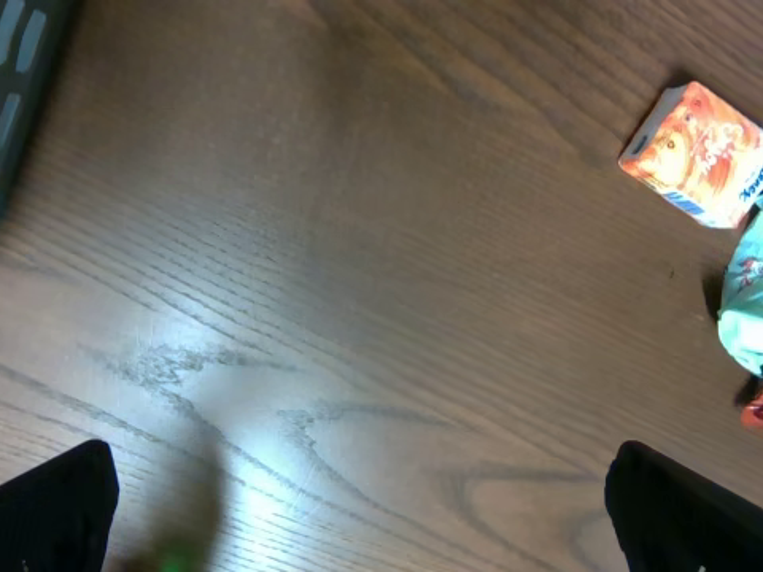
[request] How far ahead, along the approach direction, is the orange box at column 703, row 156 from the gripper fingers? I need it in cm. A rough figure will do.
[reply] 22
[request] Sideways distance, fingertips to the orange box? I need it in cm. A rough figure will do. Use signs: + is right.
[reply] 19
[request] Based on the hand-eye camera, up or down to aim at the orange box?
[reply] up
